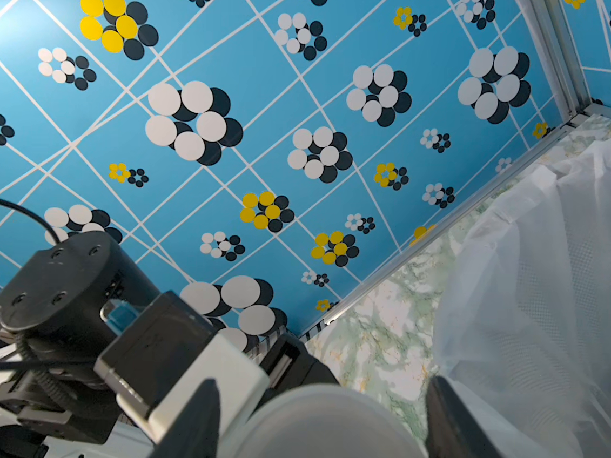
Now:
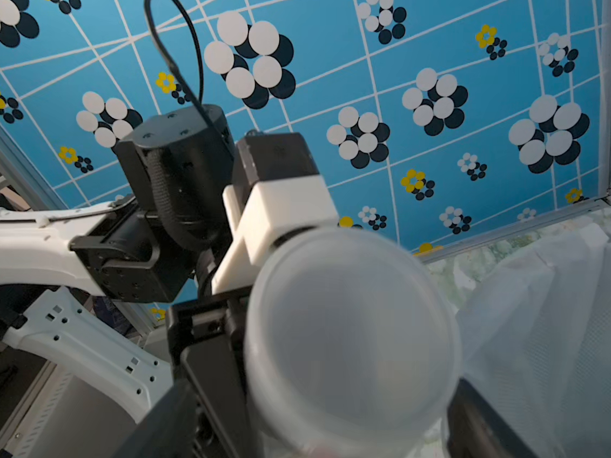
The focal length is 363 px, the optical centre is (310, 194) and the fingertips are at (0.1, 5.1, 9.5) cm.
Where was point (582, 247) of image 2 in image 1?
[535, 193]
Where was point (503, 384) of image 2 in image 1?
[514, 348]
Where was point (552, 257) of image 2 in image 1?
[511, 213]
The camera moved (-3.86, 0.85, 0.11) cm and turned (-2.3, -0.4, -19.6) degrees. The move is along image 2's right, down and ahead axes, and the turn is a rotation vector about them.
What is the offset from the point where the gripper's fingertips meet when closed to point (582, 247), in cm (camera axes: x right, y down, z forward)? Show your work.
In image 1: (535, 193)
Lens distortion: small
Without the rotation = (535, 193) rotated by (2.3, 0.4, 19.6) degrees = (527, 255)
Shift in x = 527 - 582 = -55 px
Pixels from centre = 527 - 310 = 217 px
Depth = (focal length × move right - pixels from centre × move ahead) / shift = (363 × (-3.86) - 217 × 0.11) / (-55) = (-1401.18 - 23.87) / (-55) = -1425.05 / (-55) = 25.9 cm
Right of the camera ≈ 19.4 cm
Down from the camera ≈ 3.6 cm
Offset = (right, down, depth) - fingertips = (19.4, 3.6, 25.9) - (0.1, 5.1, 9.5) = (19.3, -1.5, 16.4) cm
If I closed now, would that point be between the fingertips? no
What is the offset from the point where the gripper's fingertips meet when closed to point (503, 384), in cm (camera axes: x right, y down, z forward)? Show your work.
In image 1: (514, 348)
Lens distortion: small
Without the rotation = (514, 348) rotated by (2.3, 0.4, 19.6) degrees = (453, 390)
Shift in x = 453 - 503 = -50 px
Pixels from centre = 453 - 310 = 143 px
Depth = (focal length × move right - pixels from centre × move ahead) / shift = (363 × (-3.86) - 143 × 0.11) / (-50) = (-1401.18 - 15.73) / (-50) = -1416.91 / (-50) = 28.3 cm
Right of the camera ≈ 14.9 cm
Down from the camera ≈ 14.0 cm
Offset = (right, down, depth) - fingertips = (14.9, 14.0, 28.3) - (0.1, 5.1, 9.5) = (14.8, 8.9, 18.8) cm
If I closed now, would that point be between the fingertips? no
